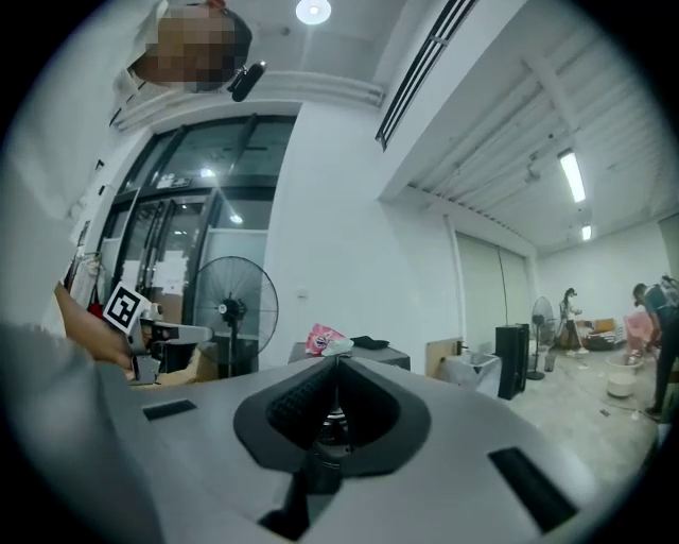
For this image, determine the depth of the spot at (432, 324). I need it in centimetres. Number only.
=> 168.8
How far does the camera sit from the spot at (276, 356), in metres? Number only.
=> 1.292
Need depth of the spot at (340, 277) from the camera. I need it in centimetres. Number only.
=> 154.7
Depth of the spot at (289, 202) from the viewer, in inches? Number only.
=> 61.9
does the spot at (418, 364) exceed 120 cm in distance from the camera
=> Yes.
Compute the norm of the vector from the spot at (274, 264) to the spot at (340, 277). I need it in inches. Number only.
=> 25.2
